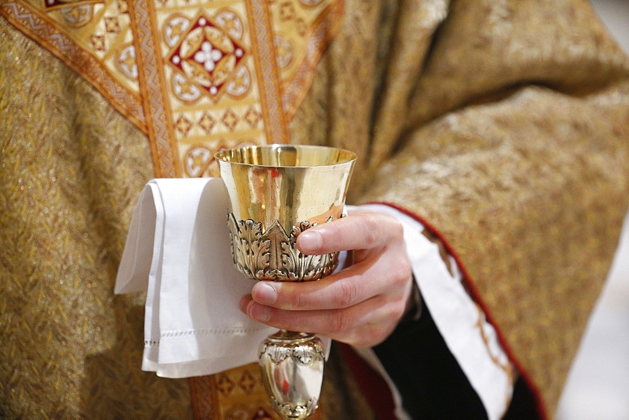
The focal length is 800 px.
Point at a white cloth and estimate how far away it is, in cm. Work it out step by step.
Pixel: (188, 280)
Opposite edges: (165, 180), (207, 374)
Apparent size = sqrt((207 - 165)**2 + (374 - 180)**2) = 198 px
Real size ~ 13.5 cm
Depth = focal length * real size / apparent size = 800 * 13.5 / 198 = 54.5 cm
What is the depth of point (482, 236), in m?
0.718
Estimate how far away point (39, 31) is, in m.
0.596
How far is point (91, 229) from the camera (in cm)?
61.8
